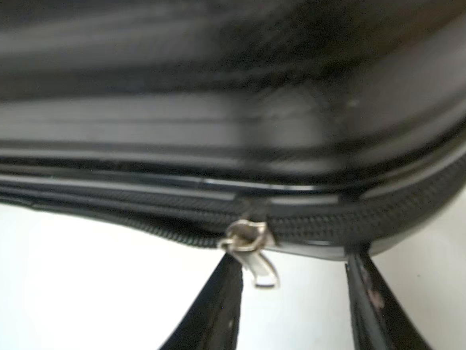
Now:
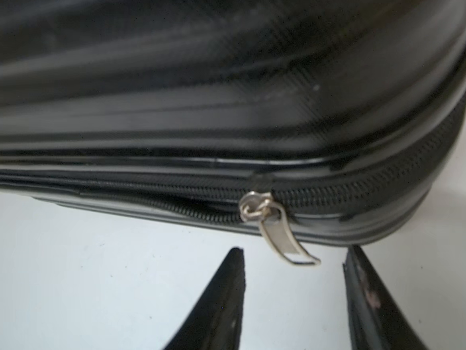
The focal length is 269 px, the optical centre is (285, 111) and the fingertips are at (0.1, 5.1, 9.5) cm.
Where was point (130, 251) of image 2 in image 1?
[99, 257]
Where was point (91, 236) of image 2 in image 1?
[53, 241]
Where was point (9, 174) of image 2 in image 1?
out of view
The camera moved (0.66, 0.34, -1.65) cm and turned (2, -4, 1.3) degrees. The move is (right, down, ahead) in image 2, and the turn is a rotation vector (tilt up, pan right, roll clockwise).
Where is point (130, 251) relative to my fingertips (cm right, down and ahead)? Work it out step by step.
Same point in image 1: (99, 257)
Lens distortion: small
With the camera's turn undone = (99, 257) rotated by (-2, 4, -1.3) degrees = (126, 267)
Shift in y = 267 - 251 = 16 px
Pixels from centre = 267 - 111 = 156 px
Depth = (focal length × move down - pixels from centre × move ahead) / shift = (269 × 0.34 - 156 × (-1.65)) / 16 = (91.46 - (-257.4)) / 16 = 348.86 / 16 = 21.8 cm
Right of the camera ≈ -12.7 cm
Down from the camera ≈ 10.6 cm
Offset = (right, down, depth) - fingertips = (-12.7, 10.6, 21.8) - (0.1, 5.1, 9.5) = (-12.8, 5.5, 12.3) cm
Would the fingertips close on that exact spot? no
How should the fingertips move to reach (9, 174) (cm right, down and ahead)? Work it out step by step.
Same point in image 1: out of view, so can't triangulate
Depth by eye ≈ 14.5 cm
Right of the camera ≈ -15.0 cm
Down from the camera ≈ 3.2 cm
Offset = (right, down, depth) - fingertips = (-15.0, 3.2, 14.5) - (0.1, 5.1, 9.5) = (-15.1, -1.9, 5.0) cm
Would the fingertips close on that exact spot? no
